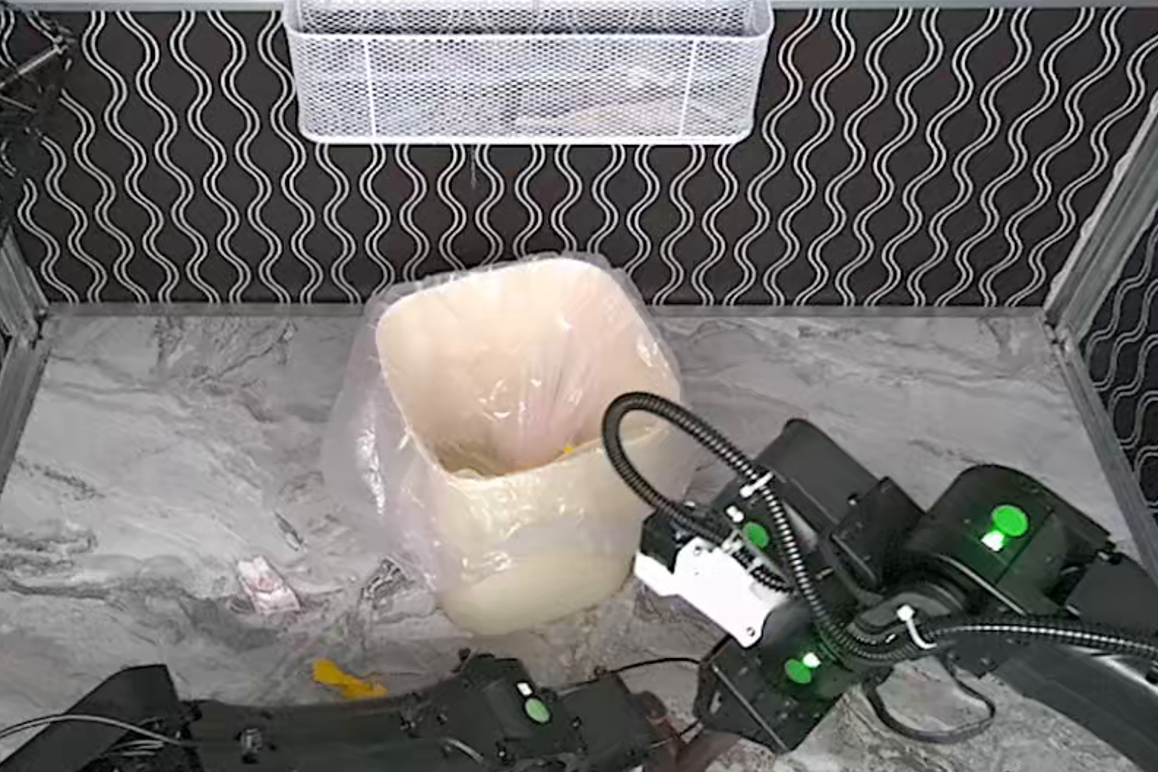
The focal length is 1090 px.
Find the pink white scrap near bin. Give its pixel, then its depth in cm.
(268, 589), 99.7 cm
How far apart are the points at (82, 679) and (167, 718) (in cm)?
53.4
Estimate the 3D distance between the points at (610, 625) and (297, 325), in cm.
49.6
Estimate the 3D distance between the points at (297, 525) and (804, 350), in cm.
58.2
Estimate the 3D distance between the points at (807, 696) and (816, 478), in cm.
14.0
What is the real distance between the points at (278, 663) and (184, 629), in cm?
9.4
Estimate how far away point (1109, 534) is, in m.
0.477
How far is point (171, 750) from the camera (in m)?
0.488
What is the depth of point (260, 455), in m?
1.107
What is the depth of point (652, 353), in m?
0.845
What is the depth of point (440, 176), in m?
1.143
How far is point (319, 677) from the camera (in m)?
0.938
